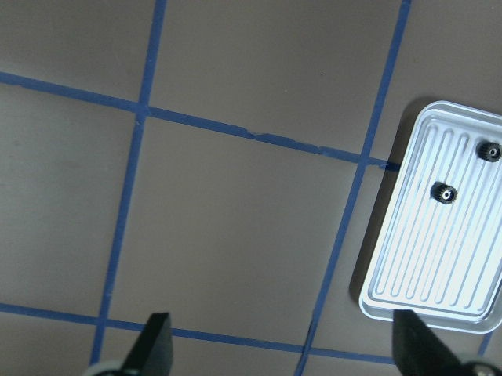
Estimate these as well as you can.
**teleop check: sideways distance from claw to the ribbed silver tray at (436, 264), in millimeters?**
right 210

**whats the distance to the small black bearing gear at (489, 150) from the gripper fingers
Report lengths in millimeters.**
363

**Distance from the jaw tips to the ribbed silver tray along the approach axis, in millimeters?**
276

